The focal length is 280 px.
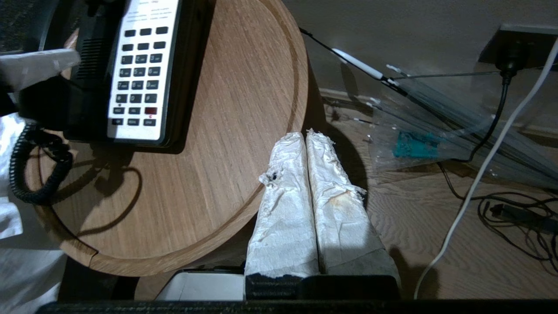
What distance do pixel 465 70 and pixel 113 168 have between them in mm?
644

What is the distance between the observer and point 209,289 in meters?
0.62

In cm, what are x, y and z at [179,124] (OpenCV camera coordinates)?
(-11.4, -3.6, 31.8)

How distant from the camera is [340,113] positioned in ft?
2.93

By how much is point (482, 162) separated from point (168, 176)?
673mm

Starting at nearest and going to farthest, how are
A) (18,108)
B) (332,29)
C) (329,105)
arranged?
1. (18,108)
2. (332,29)
3. (329,105)

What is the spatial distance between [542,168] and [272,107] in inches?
27.07

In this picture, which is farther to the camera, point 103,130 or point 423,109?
point 423,109

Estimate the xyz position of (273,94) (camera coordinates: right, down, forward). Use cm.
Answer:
(-0.8, -6.7, 29.9)

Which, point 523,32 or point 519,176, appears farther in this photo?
point 519,176

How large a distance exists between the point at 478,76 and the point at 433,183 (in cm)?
32.1

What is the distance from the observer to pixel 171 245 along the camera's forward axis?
0.975ft

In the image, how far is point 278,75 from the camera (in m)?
0.30

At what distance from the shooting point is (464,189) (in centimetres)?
75.8

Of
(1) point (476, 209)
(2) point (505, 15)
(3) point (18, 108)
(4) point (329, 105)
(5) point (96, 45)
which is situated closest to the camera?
(3) point (18, 108)

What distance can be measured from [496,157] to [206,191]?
65.2 centimetres

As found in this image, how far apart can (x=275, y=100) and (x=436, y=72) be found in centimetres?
46.1

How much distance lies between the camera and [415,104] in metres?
0.62

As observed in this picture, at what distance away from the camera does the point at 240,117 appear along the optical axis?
0.31 metres

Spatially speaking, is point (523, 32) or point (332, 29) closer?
point (523, 32)

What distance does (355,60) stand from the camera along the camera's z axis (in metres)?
0.61

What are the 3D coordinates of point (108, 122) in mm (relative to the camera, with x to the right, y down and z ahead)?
(-201, -40, 325)

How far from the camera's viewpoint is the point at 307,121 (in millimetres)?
291
